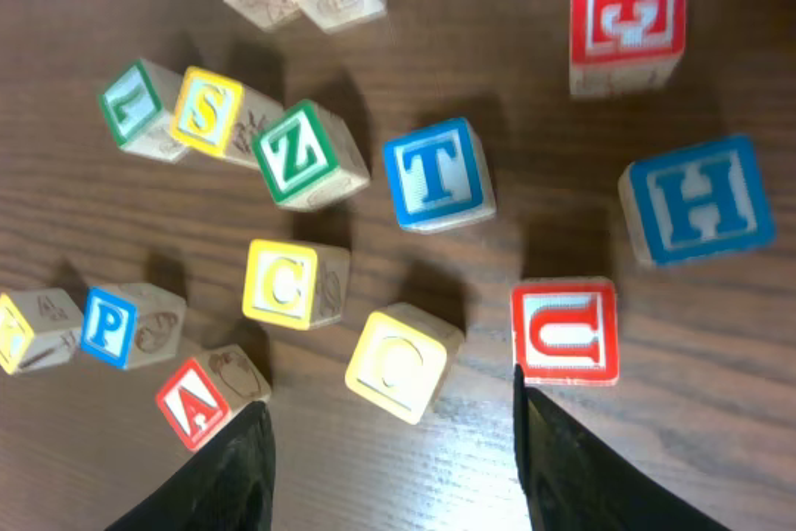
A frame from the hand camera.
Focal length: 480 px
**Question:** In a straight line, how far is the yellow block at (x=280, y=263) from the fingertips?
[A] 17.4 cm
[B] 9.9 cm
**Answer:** [B] 9.9 cm

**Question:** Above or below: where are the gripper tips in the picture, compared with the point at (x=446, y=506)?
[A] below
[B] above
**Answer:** [B] above

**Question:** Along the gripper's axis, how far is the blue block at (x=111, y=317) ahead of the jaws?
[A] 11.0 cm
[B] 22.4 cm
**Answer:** [A] 11.0 cm

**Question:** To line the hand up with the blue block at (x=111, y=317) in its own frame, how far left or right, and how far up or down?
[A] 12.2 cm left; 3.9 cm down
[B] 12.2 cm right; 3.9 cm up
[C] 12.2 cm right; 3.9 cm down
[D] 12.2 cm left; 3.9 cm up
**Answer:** [A] 12.2 cm left; 3.9 cm down

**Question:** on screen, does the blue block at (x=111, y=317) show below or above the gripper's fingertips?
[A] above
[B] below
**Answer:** [A] above

